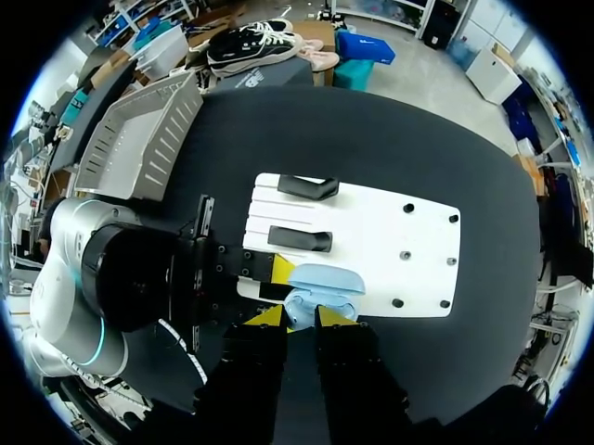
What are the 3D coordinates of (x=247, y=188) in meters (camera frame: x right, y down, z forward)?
(-0.073, -0.060, 0.253)

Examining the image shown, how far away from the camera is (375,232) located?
0.743 feet

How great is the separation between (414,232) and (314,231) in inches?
5.16

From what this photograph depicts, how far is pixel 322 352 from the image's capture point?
0.072 m

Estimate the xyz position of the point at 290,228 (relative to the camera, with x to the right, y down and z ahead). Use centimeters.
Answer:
(-1.2, -0.5, 23.4)

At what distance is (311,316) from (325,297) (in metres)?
0.016

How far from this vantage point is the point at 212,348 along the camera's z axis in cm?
23.0

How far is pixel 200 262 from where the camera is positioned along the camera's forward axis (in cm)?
13.0

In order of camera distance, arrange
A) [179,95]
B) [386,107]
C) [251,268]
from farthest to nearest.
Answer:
[386,107]
[179,95]
[251,268]

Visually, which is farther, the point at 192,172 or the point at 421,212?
the point at 192,172

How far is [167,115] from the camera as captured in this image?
205mm

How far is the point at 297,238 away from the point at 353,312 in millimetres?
108

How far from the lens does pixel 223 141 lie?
267 mm

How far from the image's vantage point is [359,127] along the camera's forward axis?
0.254 metres

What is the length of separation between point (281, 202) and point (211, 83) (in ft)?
2.108

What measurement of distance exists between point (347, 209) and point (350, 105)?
183mm

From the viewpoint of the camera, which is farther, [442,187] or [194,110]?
[194,110]

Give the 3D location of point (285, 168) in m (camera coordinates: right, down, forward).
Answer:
(-0.021, -0.087, 0.252)

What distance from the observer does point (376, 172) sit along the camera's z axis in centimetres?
24.3

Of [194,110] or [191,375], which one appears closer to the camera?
[191,375]

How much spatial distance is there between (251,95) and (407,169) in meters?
0.290

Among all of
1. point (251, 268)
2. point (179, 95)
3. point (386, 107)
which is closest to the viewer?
point (251, 268)

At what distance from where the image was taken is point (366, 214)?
0.230 meters
